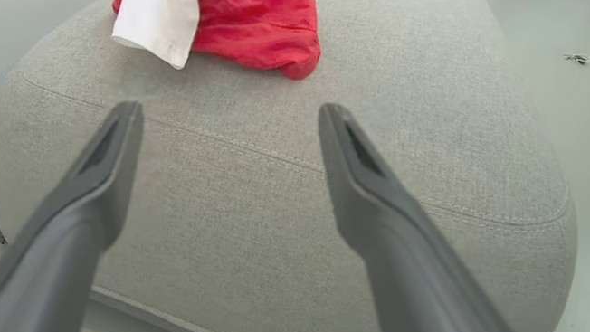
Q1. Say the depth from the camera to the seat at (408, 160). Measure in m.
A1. Roughly 0.376 metres.

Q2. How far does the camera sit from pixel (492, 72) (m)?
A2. Roughly 0.503 metres.

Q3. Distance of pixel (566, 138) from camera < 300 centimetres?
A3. Yes.

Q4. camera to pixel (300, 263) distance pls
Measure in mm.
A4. Roughly 379 millimetres.

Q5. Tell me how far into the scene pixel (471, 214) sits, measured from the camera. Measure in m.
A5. Roughly 0.369 metres.

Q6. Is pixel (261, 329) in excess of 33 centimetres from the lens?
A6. Yes.

